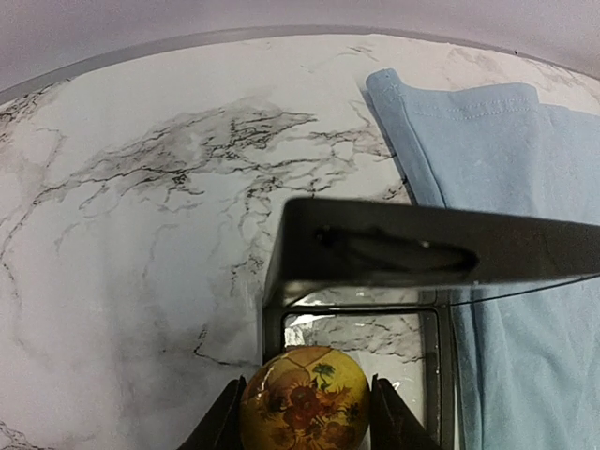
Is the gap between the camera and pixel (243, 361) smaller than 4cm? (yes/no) no
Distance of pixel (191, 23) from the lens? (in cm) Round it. 16cm
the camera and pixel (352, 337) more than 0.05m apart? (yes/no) yes
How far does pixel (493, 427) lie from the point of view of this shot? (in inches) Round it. 4in
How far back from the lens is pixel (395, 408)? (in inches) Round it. 3in
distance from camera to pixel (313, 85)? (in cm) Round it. 15cm
